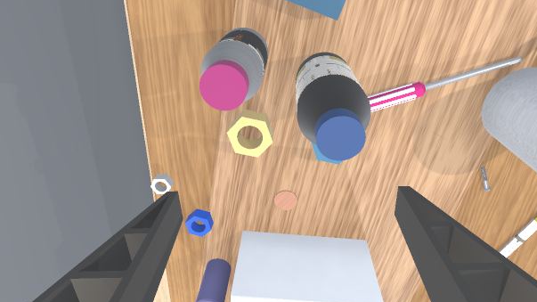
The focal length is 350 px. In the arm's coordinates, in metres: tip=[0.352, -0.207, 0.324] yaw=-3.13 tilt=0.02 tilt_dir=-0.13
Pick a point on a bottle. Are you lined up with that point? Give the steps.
Bottle: at (331, 106)
Where the gripper would land: (290, 55)
Error right in the image ≈ 0.026 m
Error up in the image ≈ -0.010 m
Image right, in the arm's axes = (cos(yaw), sin(yaw)) = (cos(-3.13), sin(-3.13)) = (-1.000, -0.012)
Image up, in the arm's axes = (-sin(yaw), cos(yaw)) = (0.012, -1.000)
Move = error right · image right + error up · image up = 0.026 · (-1.000, -0.012) + (-0.010) · (0.012, -1.000) = (-0.026, 0.010) m
New position = tip + move = (0.352, -0.207) + (-0.026, 0.010) = (0.326, -0.197) m
Distance to move = √((-0.026)² + 0.010²) = 0.028 m
Lined up (within 0.02 m)? 0.028 ≥ 0.02, so no
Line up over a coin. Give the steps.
Coin: at (285, 199)
Where the gripper would land: (290, 55)
Error right in the image ≈ -0.010 m
Error up in the image ≈ -0.157 m
Image right, in the arm's axes = (cos(yaw), sin(yaw)) = (cos(-3.13), sin(-3.13)) = (-1.000, -0.012)
Image up, in the arm's axes = (-sin(yaw), cos(yaw)) = (0.012, -1.000)
Move = error right · image right + error up · image up = -0.010 · (-1.000, -0.012) + (-0.157) · (0.012, -1.000) = (0.008, 0.157) m
New position = tip + move = (0.352, -0.207) + (0.008, 0.157) = (0.360, -0.050) m
Distance to move = √(0.008² + 0.157²) = 0.157 m
Lined up before the move (within 0.02 m)? 0.157 ≥ 0.02, so no
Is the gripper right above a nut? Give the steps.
Nut: at (248, 143)
Where the gripper would land: (290, 55)
Error right in the image ≈ -0.044 m
Error up in the image ≈ -0.084 m
Image right, in the arm's axes = (cos(yaw), sin(yaw)) = (cos(-3.13), sin(-3.13)) = (-1.000, -0.012)
Image up, in the arm's axes = (-sin(yaw), cos(yaw)) = (0.012, -1.000)
Move = error right · image right + error up · image up = -0.044 · (-1.000, -0.012) + (-0.084) · (0.012, -1.000) = (0.043, 0.085) m
New position = tip + move = (0.352, -0.207) + (0.043, 0.085) = (0.395, -0.122) m
Distance to move = √(0.043² + 0.085²) = 0.095 m
Lined up (within 0.02 m)? 0.095 ≥ 0.02, so no
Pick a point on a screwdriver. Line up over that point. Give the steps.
Screwdriver: at (421, 88)
Where the gripper would land: (290, 55)
Error right in the image ≈ 0.117 m
Error up in the image ≈ -0.030 m
Image right, in the arm's axes = (cos(yaw), sin(yaw)) = (cos(-3.13), sin(-3.13)) = (-1.000, -0.012)
Image up, in the arm's axes = (-sin(yaw), cos(yaw)) = (0.012, -1.000)
Move = error right · image right + error up · image up = 0.117 · (-1.000, -0.012) + (-0.030) · (0.012, -1.000) = (-0.117, 0.029) m
New position = tip + move = (0.352, -0.207) + (-0.117, 0.029) = (0.235, -0.178) m
Distance to move = √((-0.117)² + 0.029²) = 0.121 m
Lined up before the move (within 0.02 m)? 0.121 ≥ 0.02, so no
